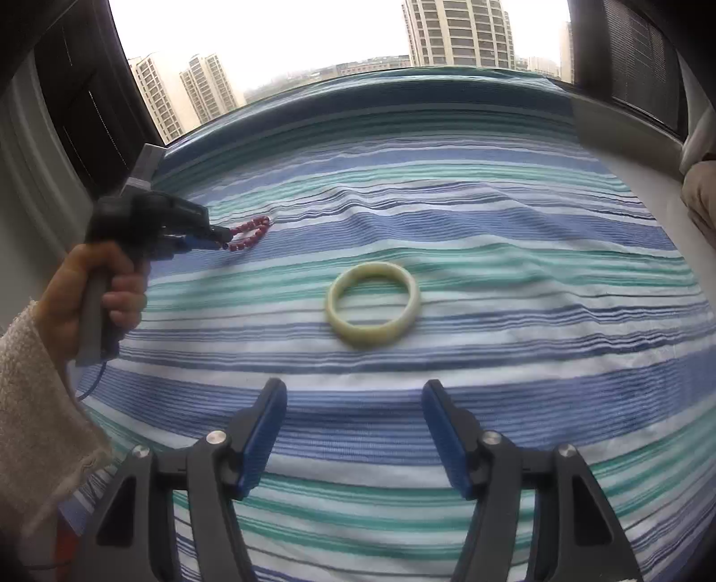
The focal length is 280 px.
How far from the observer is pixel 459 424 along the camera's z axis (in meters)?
0.081

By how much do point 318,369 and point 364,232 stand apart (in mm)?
161

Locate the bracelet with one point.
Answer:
(251, 235)

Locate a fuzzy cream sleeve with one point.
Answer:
[36,403]

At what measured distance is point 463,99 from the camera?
420 mm

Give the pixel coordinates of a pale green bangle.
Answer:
(374, 336)

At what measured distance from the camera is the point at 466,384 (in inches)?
6.96

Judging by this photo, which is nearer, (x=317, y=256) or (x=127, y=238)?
(x=127, y=238)

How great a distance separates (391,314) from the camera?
0.735ft

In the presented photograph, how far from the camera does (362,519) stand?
137 mm

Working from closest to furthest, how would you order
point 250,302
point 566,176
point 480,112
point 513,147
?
point 250,302 < point 566,176 < point 513,147 < point 480,112

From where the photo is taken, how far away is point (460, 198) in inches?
12.03

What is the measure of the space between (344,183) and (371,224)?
0.126 m

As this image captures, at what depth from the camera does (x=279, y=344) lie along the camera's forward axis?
23.2 centimetres

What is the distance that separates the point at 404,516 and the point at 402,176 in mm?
393

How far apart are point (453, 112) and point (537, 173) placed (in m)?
0.249

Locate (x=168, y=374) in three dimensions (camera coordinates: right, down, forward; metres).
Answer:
(-0.195, 0.070, 0.238)

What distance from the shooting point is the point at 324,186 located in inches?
15.00

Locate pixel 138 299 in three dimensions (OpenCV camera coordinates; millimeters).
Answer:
(-195, -7, 195)

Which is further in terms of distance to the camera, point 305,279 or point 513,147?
point 513,147
